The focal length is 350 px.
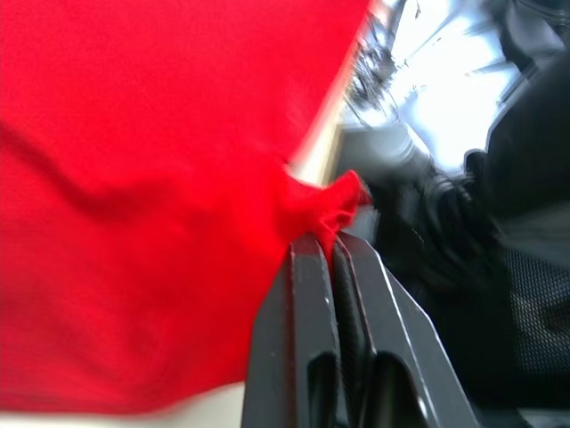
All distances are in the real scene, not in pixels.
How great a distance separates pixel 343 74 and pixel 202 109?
10.1 cm

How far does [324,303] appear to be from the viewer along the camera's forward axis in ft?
0.211

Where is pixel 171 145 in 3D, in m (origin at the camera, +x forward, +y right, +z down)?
(0.152, -0.049, -0.029)

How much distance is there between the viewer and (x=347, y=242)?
80mm

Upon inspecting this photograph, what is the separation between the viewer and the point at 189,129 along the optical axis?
0.524ft

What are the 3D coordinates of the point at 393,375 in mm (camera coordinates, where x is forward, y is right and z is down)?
(58, 18, 27)

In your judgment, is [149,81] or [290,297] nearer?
[290,297]

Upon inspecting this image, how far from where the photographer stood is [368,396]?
0.061 metres

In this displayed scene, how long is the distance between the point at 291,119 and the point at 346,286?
135 mm

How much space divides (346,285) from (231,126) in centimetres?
12.0

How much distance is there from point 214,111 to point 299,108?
4.9cm

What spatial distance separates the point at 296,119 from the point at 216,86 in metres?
0.044

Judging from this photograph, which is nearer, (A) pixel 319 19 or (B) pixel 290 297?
(B) pixel 290 297

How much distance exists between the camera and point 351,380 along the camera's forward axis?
62 millimetres

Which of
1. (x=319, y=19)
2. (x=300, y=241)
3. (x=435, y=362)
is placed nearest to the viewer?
(x=435, y=362)

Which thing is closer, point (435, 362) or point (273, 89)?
point (435, 362)

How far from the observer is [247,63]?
7.35 inches

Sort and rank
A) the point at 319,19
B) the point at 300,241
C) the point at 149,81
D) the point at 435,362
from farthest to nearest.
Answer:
the point at 319,19 > the point at 149,81 > the point at 300,241 > the point at 435,362

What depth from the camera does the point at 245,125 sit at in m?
0.172

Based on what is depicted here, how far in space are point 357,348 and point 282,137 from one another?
0.134 m

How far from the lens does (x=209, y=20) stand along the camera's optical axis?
18.5cm

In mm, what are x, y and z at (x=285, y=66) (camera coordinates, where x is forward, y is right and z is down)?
(198, 1, -83)

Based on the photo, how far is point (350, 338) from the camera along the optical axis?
2.52 inches
